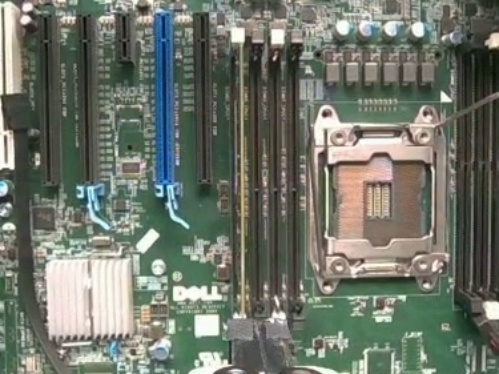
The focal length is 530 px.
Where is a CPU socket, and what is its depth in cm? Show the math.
Position in the image: (377, 180)
Edges: (376, 125), (378, 278)
Size in pixels = √((378 − 376)² + (278 − 125)²) = 153 px
Actual size ≈ 8.4 cm
Depth = focal length × actual size ÷ size in pixels = 530 × 8.4 ÷ 153 = 29.1 cm
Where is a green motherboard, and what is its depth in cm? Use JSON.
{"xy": [202, 274], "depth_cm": 29.1}
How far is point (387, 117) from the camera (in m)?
0.291
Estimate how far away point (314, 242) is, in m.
0.290
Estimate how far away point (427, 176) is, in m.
0.291
